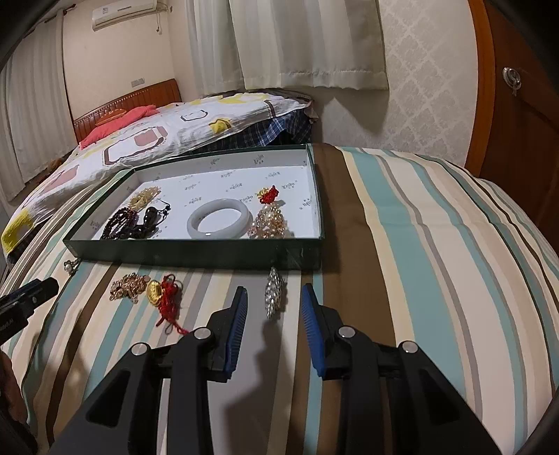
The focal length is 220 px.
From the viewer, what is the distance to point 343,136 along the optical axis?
84.3 centimetres

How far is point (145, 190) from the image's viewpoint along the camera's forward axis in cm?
28.8

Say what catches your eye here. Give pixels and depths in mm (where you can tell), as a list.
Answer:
- striped bedspread [419, 245]: 174 mm
- white bangle [220, 223]
- wooden door [517, 105]
- gold-and-red charm [164, 298]: 148 mm
- shallow green box [196, 254]: 168 mm
- crystal brooch [274, 292]: 148 mm

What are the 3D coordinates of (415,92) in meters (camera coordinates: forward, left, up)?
(0.475, -0.488, 0.504)

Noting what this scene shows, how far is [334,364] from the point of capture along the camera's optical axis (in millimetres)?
64

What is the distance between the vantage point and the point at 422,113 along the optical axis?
0.51m

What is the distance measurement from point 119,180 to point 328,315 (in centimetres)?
39.4

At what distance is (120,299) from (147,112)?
222.3cm

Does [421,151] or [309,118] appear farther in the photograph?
[309,118]

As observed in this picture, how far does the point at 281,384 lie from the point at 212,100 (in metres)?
1.38

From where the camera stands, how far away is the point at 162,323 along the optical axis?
142mm

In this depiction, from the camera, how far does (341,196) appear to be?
0.24 metres

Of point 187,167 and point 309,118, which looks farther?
point 309,118

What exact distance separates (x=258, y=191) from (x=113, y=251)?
18.9 centimetres

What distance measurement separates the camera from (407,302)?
5.27 inches

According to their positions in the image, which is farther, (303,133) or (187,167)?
(303,133)

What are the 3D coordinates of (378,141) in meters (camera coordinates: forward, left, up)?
(0.722, -0.422, 0.393)

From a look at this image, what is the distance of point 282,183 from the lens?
0.28 meters
